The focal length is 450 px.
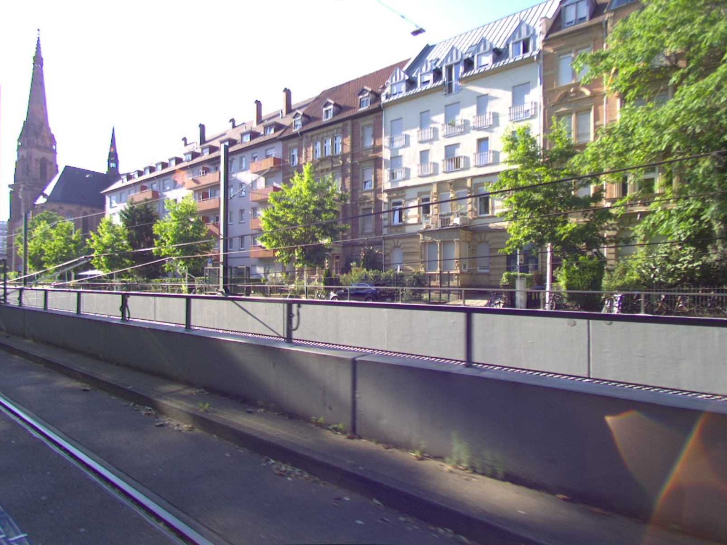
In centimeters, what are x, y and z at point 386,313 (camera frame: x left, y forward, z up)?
(-68, 1341, -117)

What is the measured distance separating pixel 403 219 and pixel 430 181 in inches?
138

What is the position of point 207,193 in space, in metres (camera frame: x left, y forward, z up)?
(18.59, 53.24, 9.20)

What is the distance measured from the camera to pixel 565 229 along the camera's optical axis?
17.6m

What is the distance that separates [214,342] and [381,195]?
2156 cm

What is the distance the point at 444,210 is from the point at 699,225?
15.8m

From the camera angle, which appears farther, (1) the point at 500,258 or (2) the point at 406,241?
(2) the point at 406,241

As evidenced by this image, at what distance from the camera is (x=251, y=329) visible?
57.3ft

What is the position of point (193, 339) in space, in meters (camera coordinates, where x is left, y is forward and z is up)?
(7.65, 20.08, -2.91)

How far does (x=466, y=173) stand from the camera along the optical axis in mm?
32410

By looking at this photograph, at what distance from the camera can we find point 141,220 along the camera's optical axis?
53.0 m

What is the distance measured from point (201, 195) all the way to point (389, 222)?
26.9 meters

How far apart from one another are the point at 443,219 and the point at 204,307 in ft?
58.8

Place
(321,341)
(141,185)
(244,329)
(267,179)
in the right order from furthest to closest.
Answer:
(141,185)
(267,179)
(244,329)
(321,341)

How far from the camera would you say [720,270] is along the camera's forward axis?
1965 cm

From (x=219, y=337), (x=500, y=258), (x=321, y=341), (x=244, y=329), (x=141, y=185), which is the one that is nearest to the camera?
(x=321, y=341)

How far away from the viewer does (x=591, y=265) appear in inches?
855

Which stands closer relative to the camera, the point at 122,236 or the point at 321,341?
the point at 321,341

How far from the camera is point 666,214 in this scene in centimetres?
2286

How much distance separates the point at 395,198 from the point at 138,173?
47.8 m

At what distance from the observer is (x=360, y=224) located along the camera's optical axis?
126ft

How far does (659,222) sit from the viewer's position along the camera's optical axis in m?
23.5

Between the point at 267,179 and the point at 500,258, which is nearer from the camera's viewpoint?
the point at 500,258
